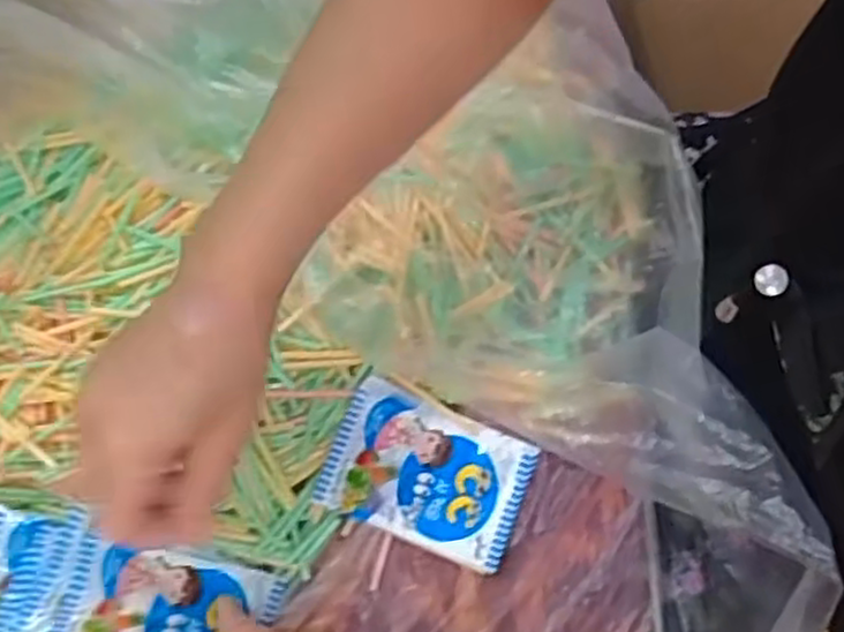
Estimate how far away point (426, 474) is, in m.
0.45
